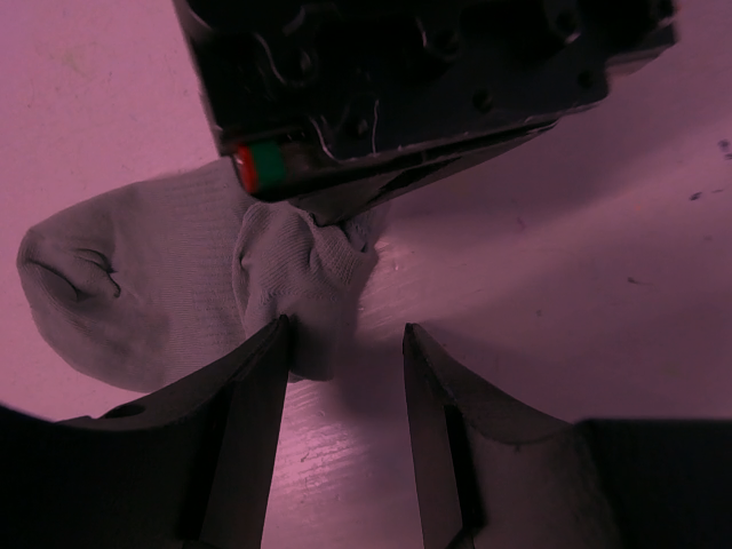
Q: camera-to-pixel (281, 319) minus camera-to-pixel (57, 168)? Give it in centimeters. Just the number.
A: -4.7
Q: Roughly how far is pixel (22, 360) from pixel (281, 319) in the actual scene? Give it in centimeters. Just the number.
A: 13.7
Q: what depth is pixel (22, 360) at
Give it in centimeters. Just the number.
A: 19.5
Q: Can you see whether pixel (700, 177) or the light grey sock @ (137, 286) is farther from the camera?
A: light grey sock @ (137, 286)
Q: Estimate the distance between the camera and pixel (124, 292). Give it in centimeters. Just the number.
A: 16.9
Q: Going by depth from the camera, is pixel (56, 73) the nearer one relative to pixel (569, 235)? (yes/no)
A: no
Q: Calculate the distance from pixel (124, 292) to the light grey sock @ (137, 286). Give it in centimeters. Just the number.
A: 0.6
